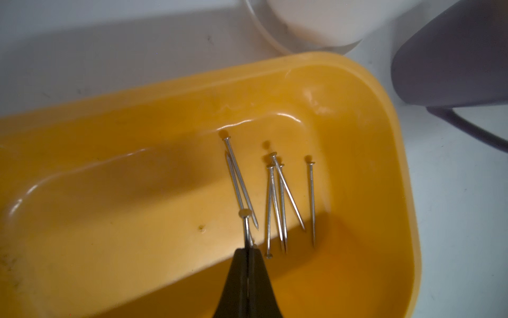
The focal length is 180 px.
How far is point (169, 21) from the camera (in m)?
0.124
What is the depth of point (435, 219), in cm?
20.1
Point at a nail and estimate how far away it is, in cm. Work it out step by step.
Pixel: (226, 139)
Edges: (226, 137), (257, 223)
Size in the image = √((257 − 226)² + (223 − 137)²) = 91 px
Physical size ≈ 7.0 cm
Distance = focal length × physical size ÷ size in the image = 180 × 7.0 ÷ 91 = 13.8 cm
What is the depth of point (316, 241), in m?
0.161
